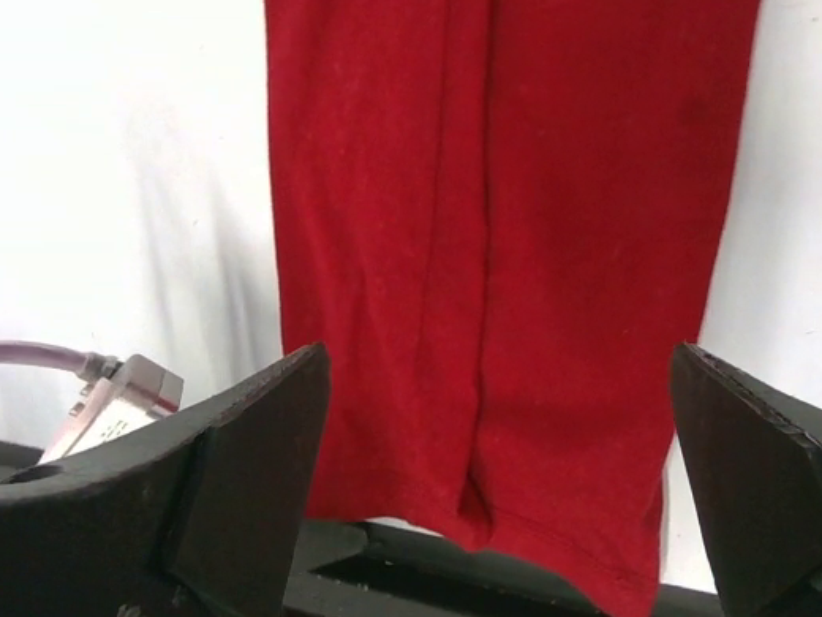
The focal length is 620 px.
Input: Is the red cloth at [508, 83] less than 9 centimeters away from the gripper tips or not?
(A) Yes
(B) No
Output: (B)
